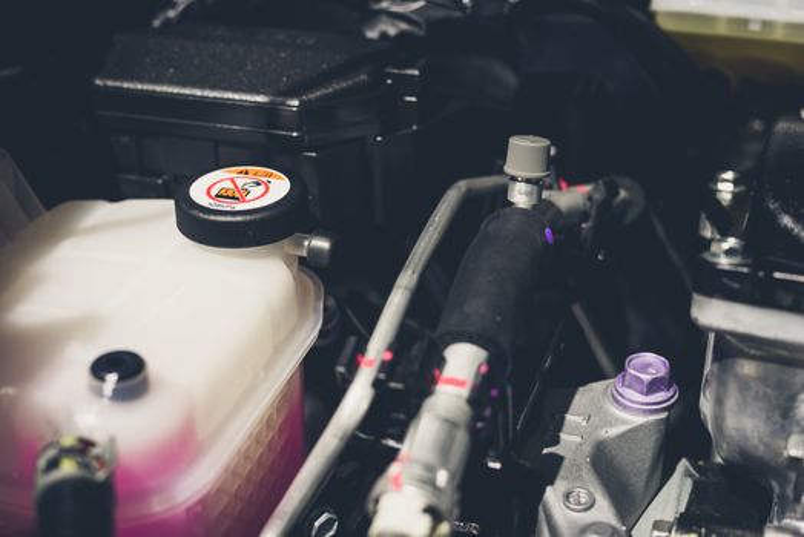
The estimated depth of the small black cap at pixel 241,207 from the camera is 63 cm.
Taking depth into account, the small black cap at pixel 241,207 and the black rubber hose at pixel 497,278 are 13 cm apart.
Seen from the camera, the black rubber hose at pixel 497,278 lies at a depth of 59 cm.
